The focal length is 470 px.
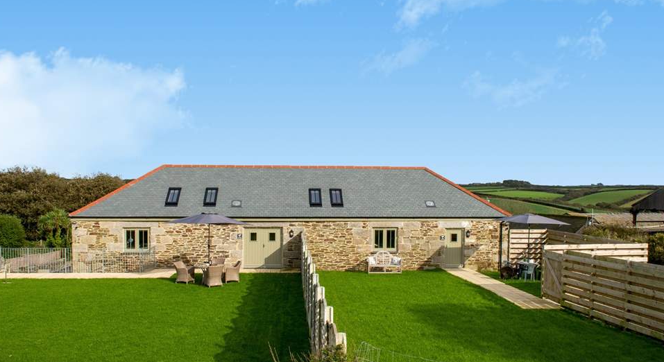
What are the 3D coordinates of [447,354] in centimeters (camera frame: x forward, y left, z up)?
(954, -232, -348)

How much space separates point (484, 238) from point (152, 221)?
52.0 ft

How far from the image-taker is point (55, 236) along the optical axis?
33022mm

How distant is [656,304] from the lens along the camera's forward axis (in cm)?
1098

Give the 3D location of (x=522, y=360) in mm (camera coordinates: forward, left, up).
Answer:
(9205, -3676, -3479)

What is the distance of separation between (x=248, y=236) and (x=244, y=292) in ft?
20.1

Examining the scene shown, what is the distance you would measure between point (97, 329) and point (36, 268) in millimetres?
13153

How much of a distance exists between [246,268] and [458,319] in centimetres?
1228

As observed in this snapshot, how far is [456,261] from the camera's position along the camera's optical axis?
22.9 metres

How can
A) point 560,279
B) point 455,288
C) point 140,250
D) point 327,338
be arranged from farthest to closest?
point 140,250 > point 455,288 > point 560,279 > point 327,338

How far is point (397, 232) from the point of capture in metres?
22.6

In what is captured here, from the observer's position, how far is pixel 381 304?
14210mm

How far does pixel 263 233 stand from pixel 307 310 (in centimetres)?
985

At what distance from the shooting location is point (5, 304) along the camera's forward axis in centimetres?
1470

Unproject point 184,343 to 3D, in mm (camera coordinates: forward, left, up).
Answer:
(10591, 3336, -3691)

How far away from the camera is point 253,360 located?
9.47 meters

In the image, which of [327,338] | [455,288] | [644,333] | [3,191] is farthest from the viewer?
[3,191]

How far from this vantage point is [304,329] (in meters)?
11.7

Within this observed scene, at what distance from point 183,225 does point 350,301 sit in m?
10.6

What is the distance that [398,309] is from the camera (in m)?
13.5

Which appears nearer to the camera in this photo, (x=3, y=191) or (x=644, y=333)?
(x=644, y=333)

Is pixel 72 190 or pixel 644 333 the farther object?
pixel 72 190
